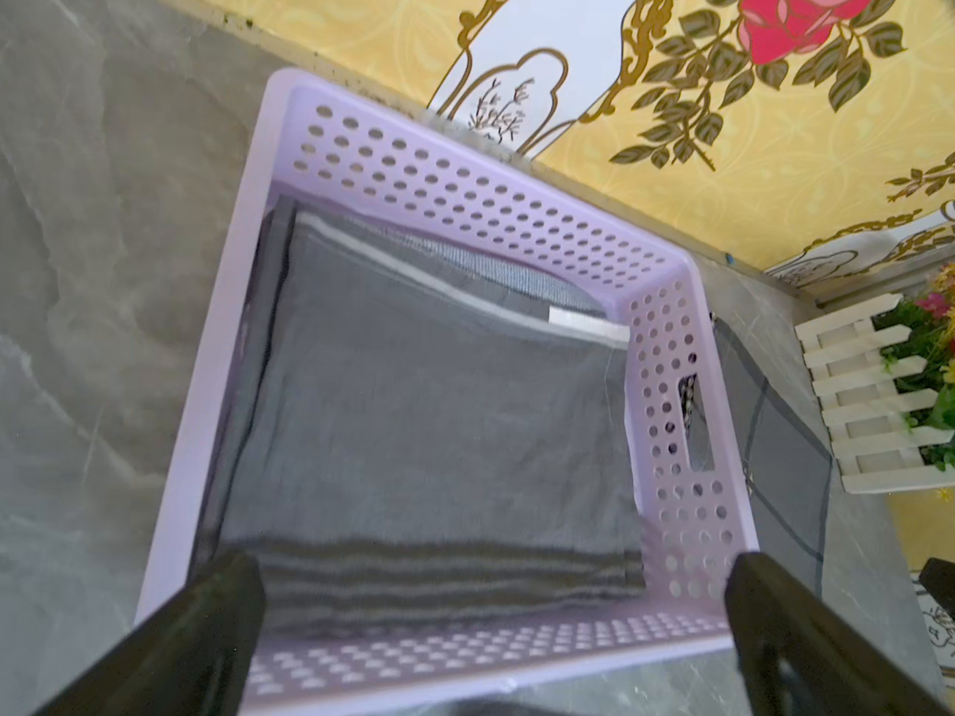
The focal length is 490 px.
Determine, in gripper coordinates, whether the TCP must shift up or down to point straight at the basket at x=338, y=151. You'd move up.
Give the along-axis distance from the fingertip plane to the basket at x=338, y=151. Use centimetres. About 23.6 cm.
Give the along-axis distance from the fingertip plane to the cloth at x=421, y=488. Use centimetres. About 13.6 cm.
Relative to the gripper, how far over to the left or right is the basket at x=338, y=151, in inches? That's 3.5 in left.
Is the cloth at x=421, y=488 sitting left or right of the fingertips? Left, that's it.
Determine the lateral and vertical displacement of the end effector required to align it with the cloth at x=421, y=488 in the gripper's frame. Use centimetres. Go 3.6 cm left and 12.1 cm down.
